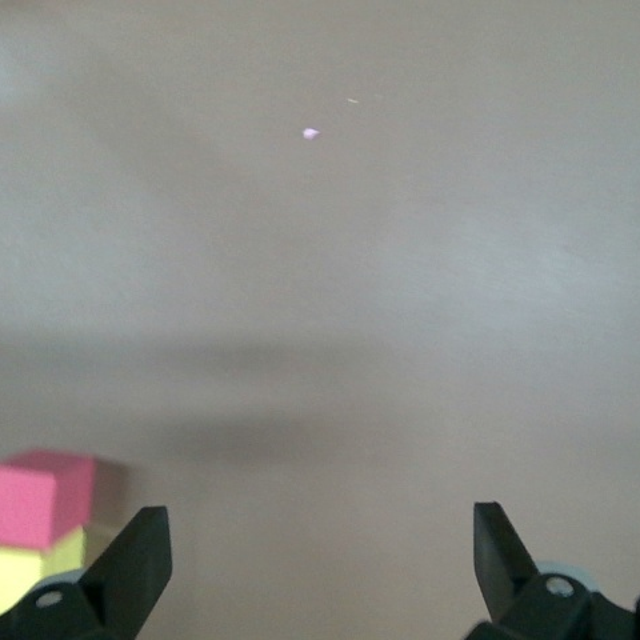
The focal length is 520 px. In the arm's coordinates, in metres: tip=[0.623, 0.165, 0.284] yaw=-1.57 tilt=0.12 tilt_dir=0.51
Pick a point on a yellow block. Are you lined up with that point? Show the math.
Yellow block: pixel (19, 578)
Going straight down, the gripper lands at: (362, 387)
Gap right in the picture ≈ -0.268 m
Gap up in the picture ≈ -0.140 m
Picture right, in the arm's axes = (cos(yaw), sin(yaw)) = (cos(-1.57), sin(-1.57)) = (0.001, -1.000)
Picture up, in the arm's axes = (-sin(yaw), cos(yaw)) = (1.000, 0.001)
Move = gap right · picture right + gap up · picture up = -0.268 · (0.001, -1.000) + (-0.140) · (1.000, 0.001) = (-0.140, 0.268) m
New position = tip + move = (0.623, 0.165) + (-0.140, 0.268) = (0.483, 0.433) m
Length of the move = √((-0.140)² + 0.268²) = 0.302 m
Lined up (within 0.02 m)? 0.302 ≥ 0.02, so no
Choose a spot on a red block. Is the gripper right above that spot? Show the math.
Red block: pixel (40, 495)
Going straight down, the gripper lands at: (362, 387)
Gap right in the picture ≈ -0.252 m
Gap up in the picture ≈ -0.076 m
Picture right, in the arm's axes = (cos(yaw), sin(yaw)) = (cos(-1.57), sin(-1.57)) = (0.001, -1.000)
Picture up, in the arm's axes = (-sin(yaw), cos(yaw)) = (1.000, 0.001)
Move = gap right · picture right + gap up · picture up = -0.252 · (0.001, -1.000) + (-0.076) · (1.000, 0.001) = (-0.076, 0.252) m
New position = tip + move = (0.623, 0.165) + (-0.076, 0.252) = (0.547, 0.417) m
Length of the move = √((-0.076)² + 0.252²) = 0.263 m
Lined up (within 0.02 m)? 0.263 ≥ 0.02, so no
